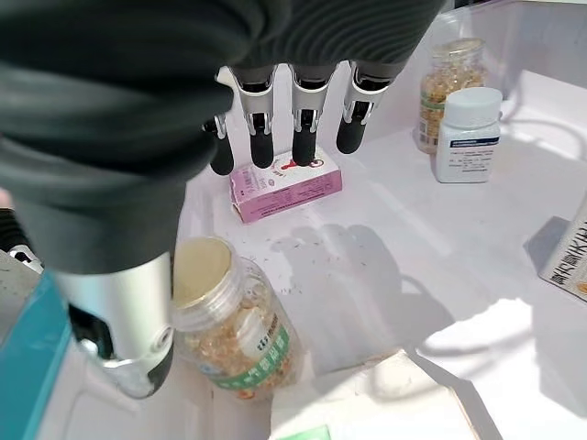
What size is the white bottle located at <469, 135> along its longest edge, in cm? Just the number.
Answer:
7.7
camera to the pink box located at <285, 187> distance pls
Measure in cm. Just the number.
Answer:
26.8
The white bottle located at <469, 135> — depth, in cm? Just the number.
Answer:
22.3
